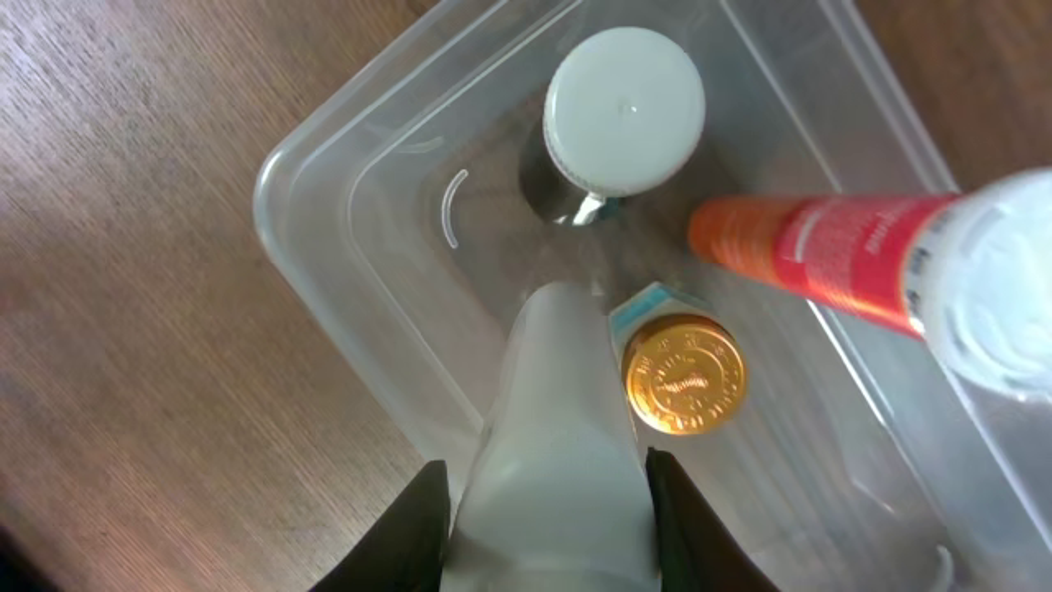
Checking the round white cap against the container, the one with less depth is the round white cap.
The span of the round white cap from edge to edge is 1.2 inches.
Of the pair the orange bottle and the gold lid, the one farther out is the gold lid.
